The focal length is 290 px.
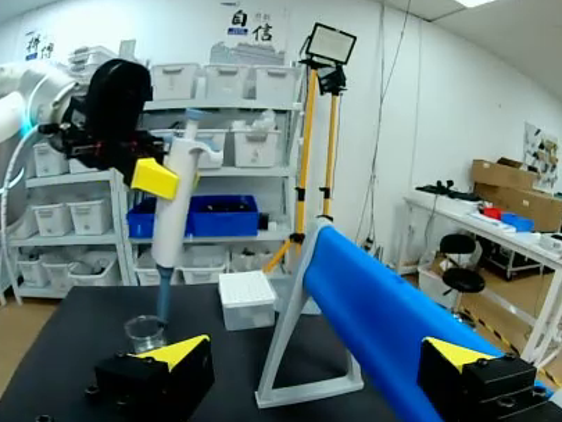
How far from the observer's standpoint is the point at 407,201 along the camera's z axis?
91.81 inches

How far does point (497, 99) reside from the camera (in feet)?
8.72

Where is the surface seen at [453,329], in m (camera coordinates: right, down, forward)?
(0.088, 0.060, 0.123)

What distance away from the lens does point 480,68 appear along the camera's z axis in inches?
99.65

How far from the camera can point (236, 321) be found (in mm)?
534

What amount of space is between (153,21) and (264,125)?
59.07 inches

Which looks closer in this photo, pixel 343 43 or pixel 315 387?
pixel 315 387

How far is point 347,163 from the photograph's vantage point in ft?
8.16

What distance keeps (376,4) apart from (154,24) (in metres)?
1.98

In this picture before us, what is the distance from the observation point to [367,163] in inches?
99.36

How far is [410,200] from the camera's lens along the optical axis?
2.27 metres

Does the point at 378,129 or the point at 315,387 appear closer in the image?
the point at 315,387

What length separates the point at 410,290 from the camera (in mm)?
166

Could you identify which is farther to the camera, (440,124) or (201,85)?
(440,124)

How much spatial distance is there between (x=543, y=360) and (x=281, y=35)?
120.34 inches

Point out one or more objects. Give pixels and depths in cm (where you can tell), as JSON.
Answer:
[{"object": "beaker", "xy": [147, 328]}, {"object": "white tip box", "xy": [246, 299], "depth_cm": 54.0}]

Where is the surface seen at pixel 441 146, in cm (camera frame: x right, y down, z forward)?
(163.1, -70.5, 264.8)

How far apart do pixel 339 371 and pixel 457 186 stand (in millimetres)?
3048
